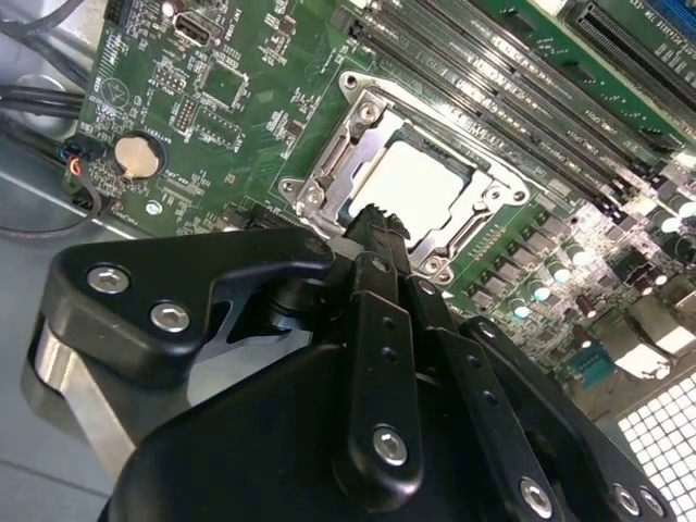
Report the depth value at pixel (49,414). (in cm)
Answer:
approx. 7.7 cm
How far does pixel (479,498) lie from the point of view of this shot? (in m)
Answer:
approx. 0.067 m
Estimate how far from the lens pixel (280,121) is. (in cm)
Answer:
approx. 18.9 cm
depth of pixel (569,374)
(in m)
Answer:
approx. 0.260 m
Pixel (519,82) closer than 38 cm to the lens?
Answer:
yep
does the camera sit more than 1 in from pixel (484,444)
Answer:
yep
